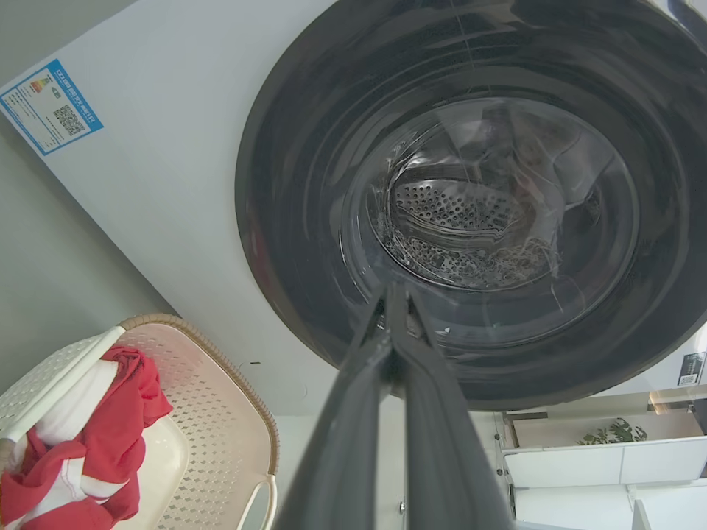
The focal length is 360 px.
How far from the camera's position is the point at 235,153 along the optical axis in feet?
1.177

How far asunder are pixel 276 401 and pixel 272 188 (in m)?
0.384

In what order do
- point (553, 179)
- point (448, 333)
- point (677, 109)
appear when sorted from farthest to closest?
point (448, 333) → point (553, 179) → point (677, 109)

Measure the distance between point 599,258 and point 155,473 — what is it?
612 millimetres

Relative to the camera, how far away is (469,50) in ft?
0.861

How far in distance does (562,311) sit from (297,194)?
32.6cm

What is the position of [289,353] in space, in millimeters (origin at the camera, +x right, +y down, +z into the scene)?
(-88, 124, 505)

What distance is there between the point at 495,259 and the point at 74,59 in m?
0.463

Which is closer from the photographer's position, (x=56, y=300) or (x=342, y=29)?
(x=342, y=29)

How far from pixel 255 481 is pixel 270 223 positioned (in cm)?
36.8

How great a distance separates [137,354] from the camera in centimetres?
40.8

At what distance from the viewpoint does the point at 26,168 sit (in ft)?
1.463

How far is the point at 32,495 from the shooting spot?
287mm

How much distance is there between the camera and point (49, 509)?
0.976ft

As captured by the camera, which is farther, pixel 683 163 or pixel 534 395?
pixel 534 395

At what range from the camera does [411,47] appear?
0.267 m

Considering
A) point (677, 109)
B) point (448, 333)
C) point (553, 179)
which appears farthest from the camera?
point (448, 333)

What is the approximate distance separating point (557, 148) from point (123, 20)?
15.28 inches

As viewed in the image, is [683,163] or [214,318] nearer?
[683,163]

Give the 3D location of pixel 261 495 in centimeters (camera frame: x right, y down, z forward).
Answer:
(-12.6, 31.6, 48.5)

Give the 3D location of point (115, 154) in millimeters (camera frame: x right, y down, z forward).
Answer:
(-245, -114, 394)

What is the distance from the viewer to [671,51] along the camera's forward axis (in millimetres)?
223

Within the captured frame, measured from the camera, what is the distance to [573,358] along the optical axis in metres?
0.395
